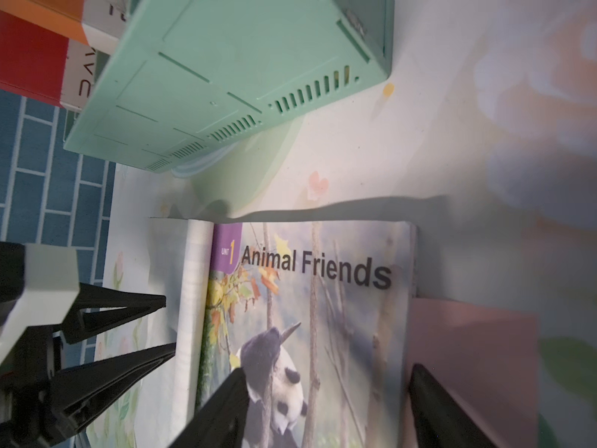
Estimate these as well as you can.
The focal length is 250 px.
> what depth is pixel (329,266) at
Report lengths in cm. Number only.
12.4
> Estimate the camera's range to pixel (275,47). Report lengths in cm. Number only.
11.6
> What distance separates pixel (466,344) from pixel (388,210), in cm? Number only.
5.9
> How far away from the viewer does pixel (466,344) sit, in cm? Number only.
9.0
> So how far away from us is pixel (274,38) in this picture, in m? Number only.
0.112
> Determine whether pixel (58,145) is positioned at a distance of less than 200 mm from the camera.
no
